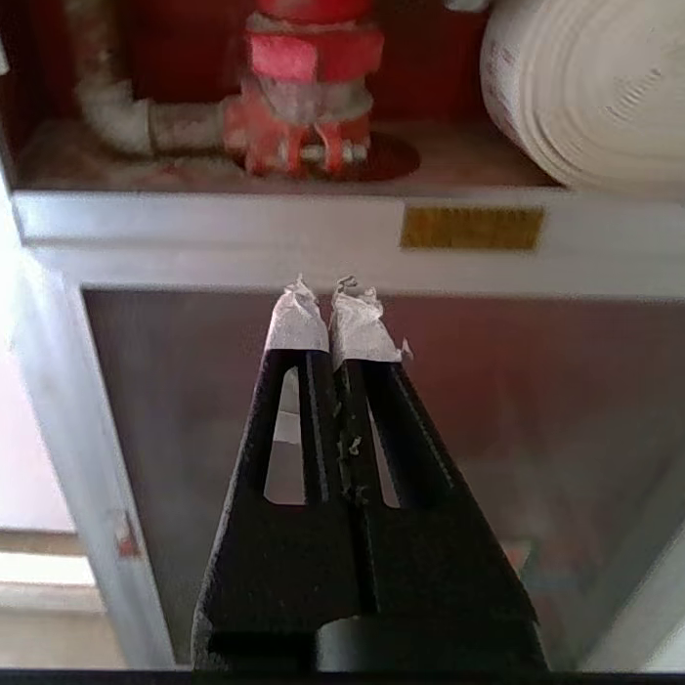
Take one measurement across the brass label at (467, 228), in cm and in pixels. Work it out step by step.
Real size ≈ 9.0 cm
Opposite edges: (403, 228), (540, 229)
Apparent size = √((540 − 403)² + (229 − 228)²) = 137 px
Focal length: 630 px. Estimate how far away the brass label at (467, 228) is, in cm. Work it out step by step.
Depth = focal length × real size ÷ apparent size = 630 × 9.0 ÷ 137 = 41.4 cm
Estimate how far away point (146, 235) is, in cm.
43.9
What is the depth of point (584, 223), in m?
0.410
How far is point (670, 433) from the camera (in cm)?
53.8
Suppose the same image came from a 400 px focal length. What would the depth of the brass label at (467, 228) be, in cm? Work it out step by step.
Depth = focal length × real size ÷ apparent size = 400 × 9.0 ÷ 137 = 26.3 cm
